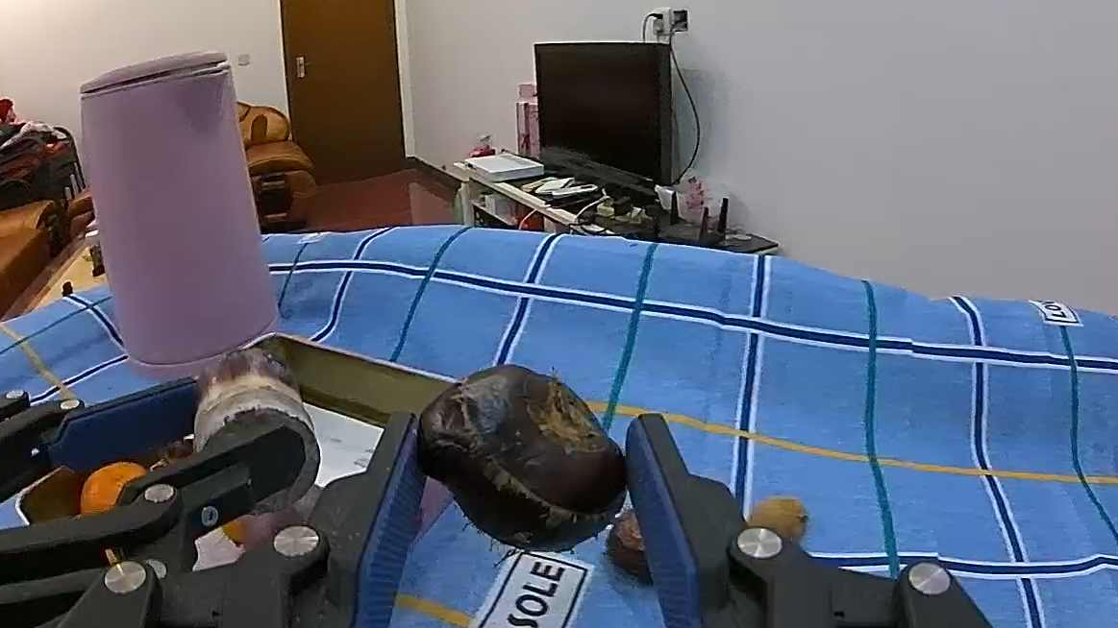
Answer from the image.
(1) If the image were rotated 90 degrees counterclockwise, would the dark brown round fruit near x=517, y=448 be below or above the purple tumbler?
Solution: Above.
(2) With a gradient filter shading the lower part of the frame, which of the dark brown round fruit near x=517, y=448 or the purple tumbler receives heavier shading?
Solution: The dark brown round fruit.
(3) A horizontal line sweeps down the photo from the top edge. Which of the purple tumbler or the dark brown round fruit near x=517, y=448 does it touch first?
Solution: The purple tumbler.
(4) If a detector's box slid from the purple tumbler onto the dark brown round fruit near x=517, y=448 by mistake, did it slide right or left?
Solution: Right.
